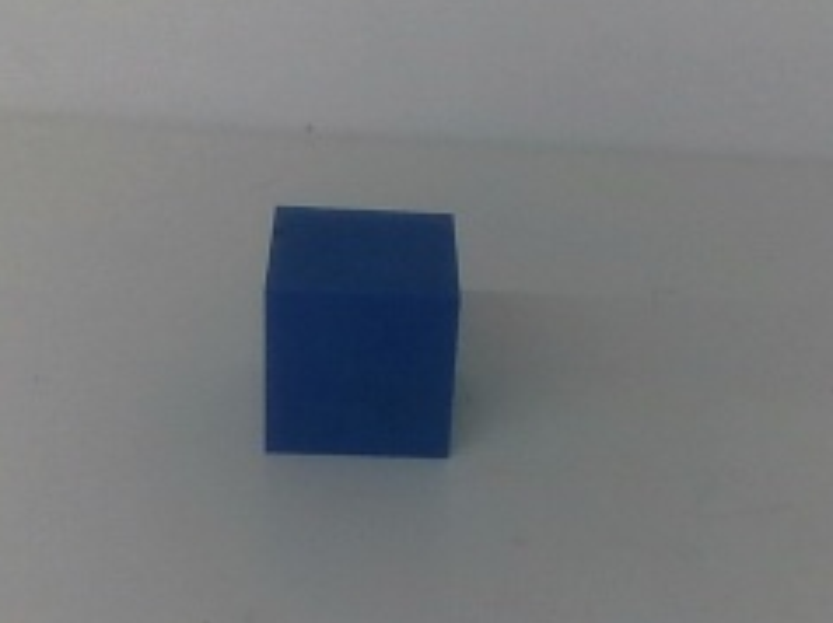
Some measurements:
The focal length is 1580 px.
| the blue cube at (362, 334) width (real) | 5 cm |
